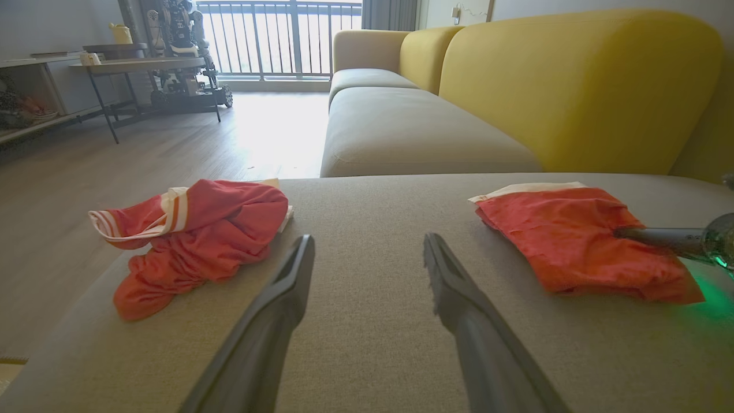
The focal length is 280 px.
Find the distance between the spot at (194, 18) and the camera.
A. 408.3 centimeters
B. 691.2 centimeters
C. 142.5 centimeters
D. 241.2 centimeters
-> D. 241.2 centimeters
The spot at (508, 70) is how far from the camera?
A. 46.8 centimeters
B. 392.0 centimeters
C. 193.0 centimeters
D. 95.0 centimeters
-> D. 95.0 centimeters
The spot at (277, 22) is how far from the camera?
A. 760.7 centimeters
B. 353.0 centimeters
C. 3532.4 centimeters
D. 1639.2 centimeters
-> B. 353.0 centimeters
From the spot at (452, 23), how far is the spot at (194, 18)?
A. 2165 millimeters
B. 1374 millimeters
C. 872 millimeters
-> A. 2165 millimeters
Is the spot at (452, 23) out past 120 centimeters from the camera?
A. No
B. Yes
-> B. Yes
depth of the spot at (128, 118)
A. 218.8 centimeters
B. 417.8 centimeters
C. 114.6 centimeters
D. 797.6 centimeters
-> A. 218.8 centimeters
